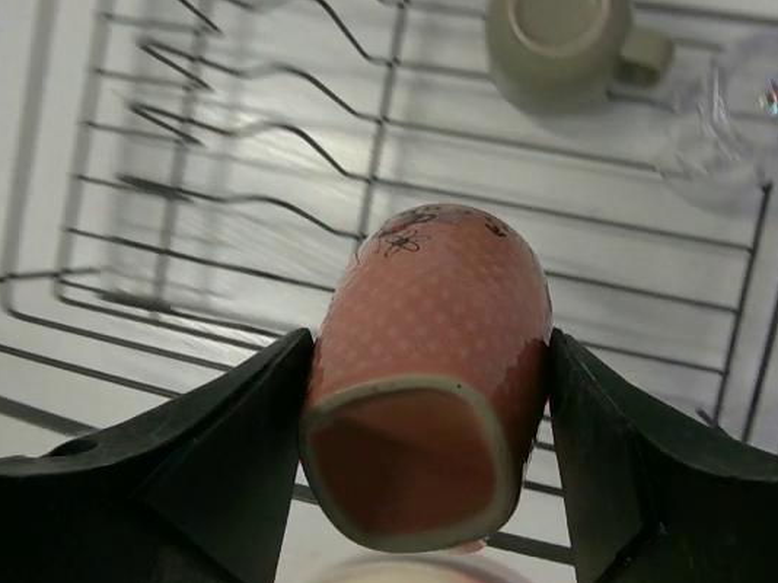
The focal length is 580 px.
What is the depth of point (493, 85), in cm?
31.3
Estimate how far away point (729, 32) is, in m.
0.294
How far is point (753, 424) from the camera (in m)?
0.294
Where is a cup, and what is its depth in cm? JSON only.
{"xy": [427, 400], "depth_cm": 11.0}
